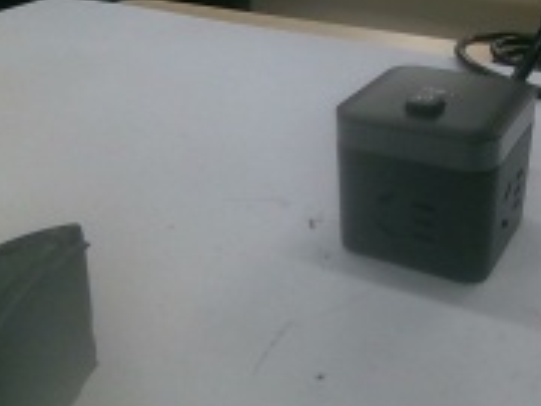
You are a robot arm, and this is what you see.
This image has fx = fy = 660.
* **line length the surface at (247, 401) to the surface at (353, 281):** 0.064 m
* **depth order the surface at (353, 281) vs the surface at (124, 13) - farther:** the surface at (124, 13)
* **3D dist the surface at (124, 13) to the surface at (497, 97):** 0.450 m
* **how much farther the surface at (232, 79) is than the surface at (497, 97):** 0.207 m
